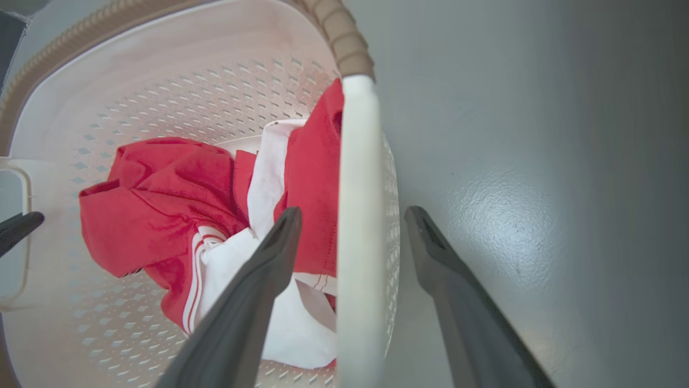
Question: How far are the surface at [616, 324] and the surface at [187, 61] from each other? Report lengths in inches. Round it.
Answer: Around 12 in.

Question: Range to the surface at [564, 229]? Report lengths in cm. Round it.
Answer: Depth: 17 cm.

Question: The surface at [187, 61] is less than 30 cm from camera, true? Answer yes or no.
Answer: yes

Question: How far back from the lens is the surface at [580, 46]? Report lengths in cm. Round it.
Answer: It's 17 cm away.

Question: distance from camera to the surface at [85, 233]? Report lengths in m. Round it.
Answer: The surface at [85, 233] sits about 0.19 m away.

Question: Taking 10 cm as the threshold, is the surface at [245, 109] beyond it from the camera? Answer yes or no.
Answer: yes

